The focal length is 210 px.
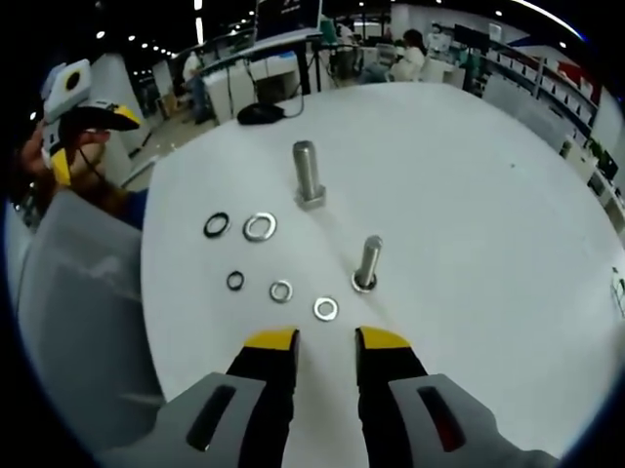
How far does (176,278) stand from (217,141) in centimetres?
29.6

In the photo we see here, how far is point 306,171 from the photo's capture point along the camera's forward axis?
178mm

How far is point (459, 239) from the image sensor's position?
0.566 ft

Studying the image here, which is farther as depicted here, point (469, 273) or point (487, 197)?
point (487, 197)

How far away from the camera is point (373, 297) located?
5.95 inches

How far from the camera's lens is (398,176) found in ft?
0.755

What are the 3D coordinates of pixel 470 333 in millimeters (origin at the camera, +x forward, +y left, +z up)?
(121, -120, -77)

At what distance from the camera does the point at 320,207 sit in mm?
210

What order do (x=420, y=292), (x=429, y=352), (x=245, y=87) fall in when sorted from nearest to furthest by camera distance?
1. (x=429, y=352)
2. (x=420, y=292)
3. (x=245, y=87)

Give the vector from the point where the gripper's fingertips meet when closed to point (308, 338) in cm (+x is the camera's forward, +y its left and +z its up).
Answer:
(1.2, 1.3, -1.1)

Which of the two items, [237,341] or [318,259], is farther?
[318,259]

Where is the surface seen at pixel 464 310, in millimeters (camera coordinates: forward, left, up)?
(133, -119, -60)

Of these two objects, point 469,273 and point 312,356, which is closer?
point 312,356

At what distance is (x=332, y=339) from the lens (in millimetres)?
136

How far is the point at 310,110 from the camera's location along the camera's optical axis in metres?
0.382

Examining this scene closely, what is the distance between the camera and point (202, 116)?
2744 mm

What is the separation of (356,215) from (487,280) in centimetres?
14.6

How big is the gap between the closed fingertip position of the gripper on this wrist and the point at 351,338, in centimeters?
2.3

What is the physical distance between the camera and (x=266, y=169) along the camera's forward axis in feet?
0.858

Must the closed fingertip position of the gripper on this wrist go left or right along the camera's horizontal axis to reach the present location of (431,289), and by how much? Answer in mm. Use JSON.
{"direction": "right", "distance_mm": 87}

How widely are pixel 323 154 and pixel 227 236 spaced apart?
16.7 cm

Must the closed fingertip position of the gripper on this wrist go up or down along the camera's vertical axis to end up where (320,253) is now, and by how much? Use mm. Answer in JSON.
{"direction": "up", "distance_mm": 49}

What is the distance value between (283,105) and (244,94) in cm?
157.7

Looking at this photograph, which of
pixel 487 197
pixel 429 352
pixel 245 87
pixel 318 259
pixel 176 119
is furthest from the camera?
pixel 176 119

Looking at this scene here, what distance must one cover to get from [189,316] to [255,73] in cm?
196.6

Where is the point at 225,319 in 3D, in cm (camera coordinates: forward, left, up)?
(14.9, 7.8, -6.7)

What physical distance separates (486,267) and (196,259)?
0.290 meters
